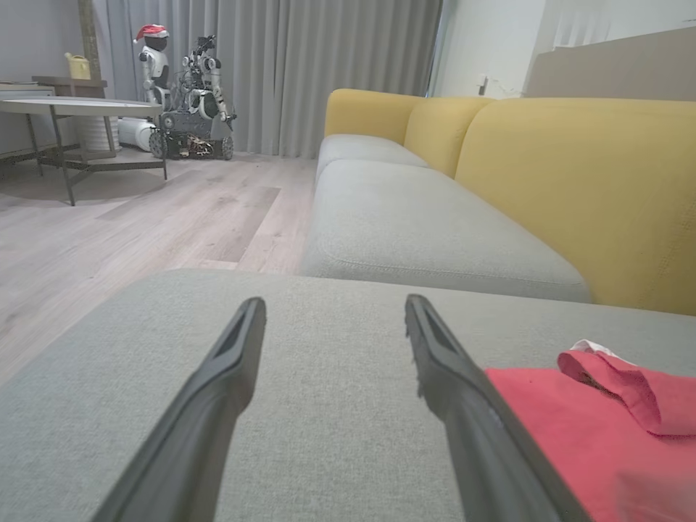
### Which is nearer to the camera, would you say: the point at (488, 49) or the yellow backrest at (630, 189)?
the yellow backrest at (630, 189)

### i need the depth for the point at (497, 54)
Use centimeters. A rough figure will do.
207 cm

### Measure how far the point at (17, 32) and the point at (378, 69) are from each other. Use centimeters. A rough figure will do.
282 cm

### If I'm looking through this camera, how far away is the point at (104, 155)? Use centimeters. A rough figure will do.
270 cm

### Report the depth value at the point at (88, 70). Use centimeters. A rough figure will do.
246 cm

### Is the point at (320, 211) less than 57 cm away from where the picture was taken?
no

